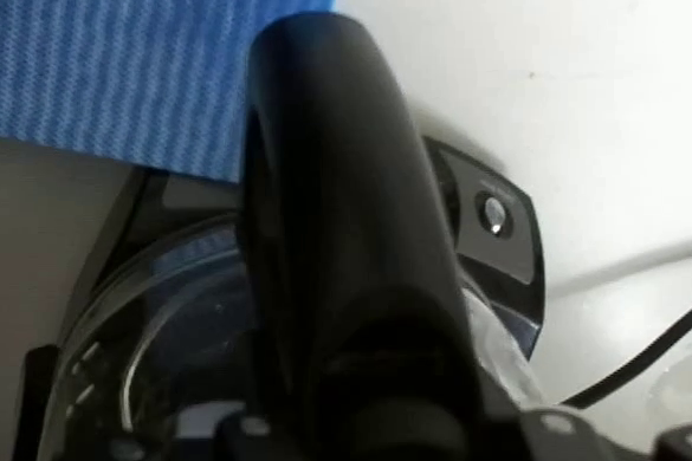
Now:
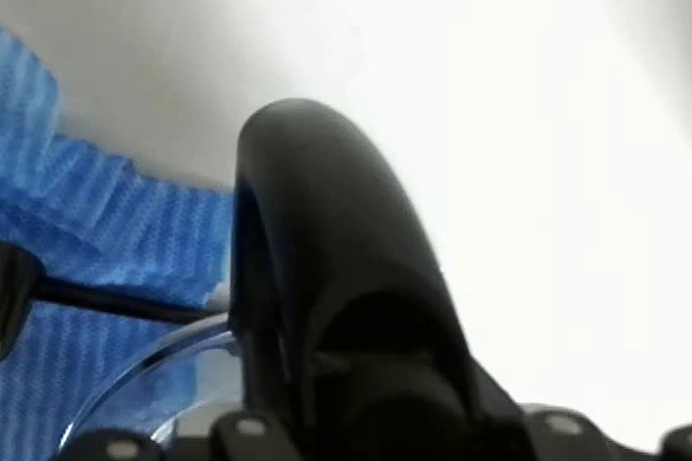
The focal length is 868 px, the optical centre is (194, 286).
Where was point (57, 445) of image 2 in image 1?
[185, 77]
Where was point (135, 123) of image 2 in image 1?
out of view
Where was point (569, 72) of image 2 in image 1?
out of view
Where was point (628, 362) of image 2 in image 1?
out of view
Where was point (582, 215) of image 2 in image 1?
out of view
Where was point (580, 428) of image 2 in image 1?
on the gripper
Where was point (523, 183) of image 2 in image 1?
out of view
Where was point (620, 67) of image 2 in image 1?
out of view
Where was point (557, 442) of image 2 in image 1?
on the gripper
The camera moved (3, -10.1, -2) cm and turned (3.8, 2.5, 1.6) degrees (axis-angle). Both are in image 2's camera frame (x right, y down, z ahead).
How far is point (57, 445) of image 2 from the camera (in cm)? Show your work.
Match in image 1: (185, 77)
Lens distortion: small
Corrected for the turn = (185, 77) rotated by (-3.8, -2.5, -1.6) degrees = (142, 138)
Parallax in y = 138 - 445 = -307 px
Pixels from centre = 138 - 286 = -148 px
Depth = (focal length * move down - pixels from centre * move ahead) / parallax = (868 * (-10.1) - (-148) * (-2)) / (-307) = (-8766.8 - 296) / (-307) = -9062.8 / (-307) = 29.5 cm
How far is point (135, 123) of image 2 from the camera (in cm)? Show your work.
Match in image 1: out of view, so can't triangulate
Estimated depth ≈ 25.9 cm
